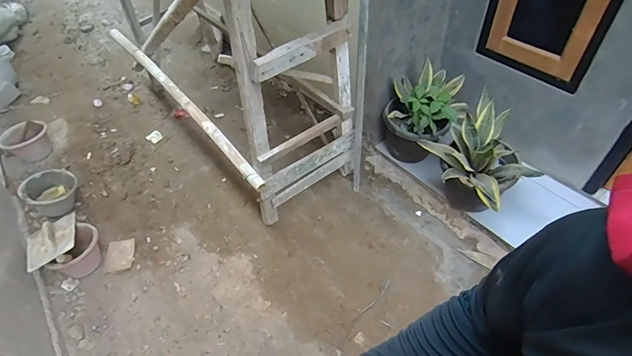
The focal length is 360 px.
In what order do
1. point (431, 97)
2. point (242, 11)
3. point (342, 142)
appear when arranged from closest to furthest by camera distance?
point (242, 11)
point (431, 97)
point (342, 142)

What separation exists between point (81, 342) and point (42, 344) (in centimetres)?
16.2

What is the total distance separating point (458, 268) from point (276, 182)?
869mm

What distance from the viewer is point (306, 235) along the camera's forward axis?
1782mm

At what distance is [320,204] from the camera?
5.974ft

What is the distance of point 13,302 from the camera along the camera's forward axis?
1.325 m

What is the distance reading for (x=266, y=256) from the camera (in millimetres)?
1734

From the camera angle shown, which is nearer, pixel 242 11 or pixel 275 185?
pixel 242 11

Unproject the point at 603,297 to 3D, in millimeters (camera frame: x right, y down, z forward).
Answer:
(180, 75, 229)

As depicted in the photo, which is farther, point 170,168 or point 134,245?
point 170,168

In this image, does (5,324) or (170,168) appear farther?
(170,168)

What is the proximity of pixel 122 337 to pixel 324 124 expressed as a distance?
1206mm

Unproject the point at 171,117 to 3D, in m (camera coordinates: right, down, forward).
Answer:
(-0.935, -0.393, 2.367)

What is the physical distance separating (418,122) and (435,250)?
1.896ft

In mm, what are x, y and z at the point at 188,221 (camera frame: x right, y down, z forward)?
(-646, 219, 1844)

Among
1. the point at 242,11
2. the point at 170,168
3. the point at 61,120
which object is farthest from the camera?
the point at 61,120

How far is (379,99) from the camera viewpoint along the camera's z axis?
6.041 ft

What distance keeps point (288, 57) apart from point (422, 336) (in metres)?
0.979

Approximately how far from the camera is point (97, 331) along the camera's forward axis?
58.77 inches

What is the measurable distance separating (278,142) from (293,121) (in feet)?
0.551

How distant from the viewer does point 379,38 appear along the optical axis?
5.184 feet

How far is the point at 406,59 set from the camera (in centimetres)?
172.2

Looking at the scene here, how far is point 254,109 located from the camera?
1.327 m
